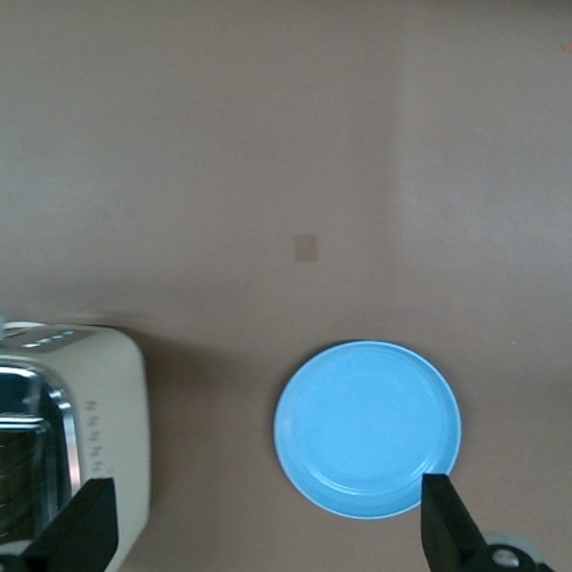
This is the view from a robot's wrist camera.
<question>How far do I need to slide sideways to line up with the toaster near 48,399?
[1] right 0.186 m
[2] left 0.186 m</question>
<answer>[2] left 0.186 m</answer>
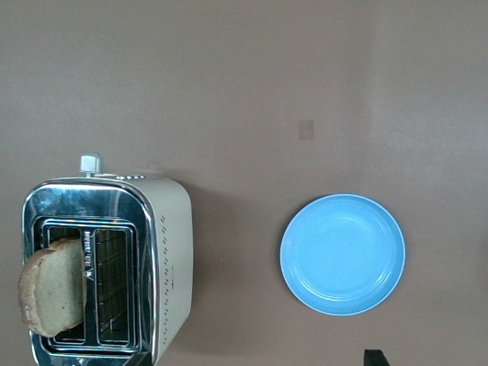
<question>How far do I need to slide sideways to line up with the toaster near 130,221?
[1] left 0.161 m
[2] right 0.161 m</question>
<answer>[1] left 0.161 m</answer>
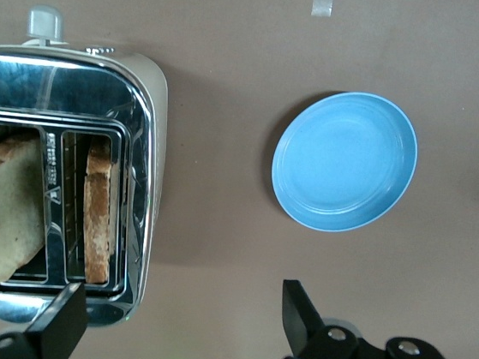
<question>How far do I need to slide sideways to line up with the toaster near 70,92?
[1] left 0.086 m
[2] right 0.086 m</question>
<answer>[1] left 0.086 m</answer>
